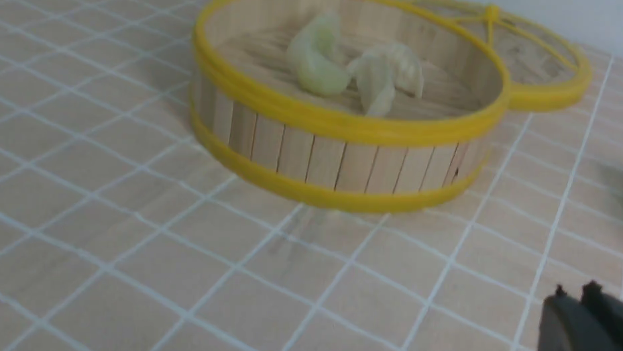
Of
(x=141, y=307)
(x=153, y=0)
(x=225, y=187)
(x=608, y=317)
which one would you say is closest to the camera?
(x=608, y=317)

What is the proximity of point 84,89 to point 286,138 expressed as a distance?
179mm

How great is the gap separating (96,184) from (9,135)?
2.92 inches

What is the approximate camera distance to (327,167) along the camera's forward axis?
356 millimetres

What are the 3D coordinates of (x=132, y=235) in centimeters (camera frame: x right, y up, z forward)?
(-9.6, -3.3, 33.2)

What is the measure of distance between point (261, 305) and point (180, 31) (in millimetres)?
329

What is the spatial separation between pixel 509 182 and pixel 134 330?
0.908ft

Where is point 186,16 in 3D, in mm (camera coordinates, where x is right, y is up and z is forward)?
(-117, 150, 585)

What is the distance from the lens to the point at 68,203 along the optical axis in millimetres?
346

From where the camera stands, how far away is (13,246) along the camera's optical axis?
12.36 inches

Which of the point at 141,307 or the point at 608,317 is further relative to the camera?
the point at 141,307

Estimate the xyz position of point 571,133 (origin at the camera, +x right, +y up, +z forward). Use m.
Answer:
(0.222, 0.036, 0.512)

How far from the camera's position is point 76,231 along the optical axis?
0.330 meters

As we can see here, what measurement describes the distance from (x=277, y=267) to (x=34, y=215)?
0.133 metres

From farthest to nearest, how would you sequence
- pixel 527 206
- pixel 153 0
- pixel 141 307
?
pixel 153 0 > pixel 527 206 > pixel 141 307

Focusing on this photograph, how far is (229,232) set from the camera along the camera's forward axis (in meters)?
0.346

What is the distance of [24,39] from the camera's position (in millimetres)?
497

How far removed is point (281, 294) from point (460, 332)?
0.094 metres

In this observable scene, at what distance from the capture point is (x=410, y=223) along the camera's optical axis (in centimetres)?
37.7

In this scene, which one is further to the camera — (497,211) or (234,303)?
(497,211)

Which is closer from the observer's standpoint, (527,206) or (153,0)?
(527,206)

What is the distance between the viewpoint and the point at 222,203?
36.5cm

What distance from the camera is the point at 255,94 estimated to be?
0.356 m
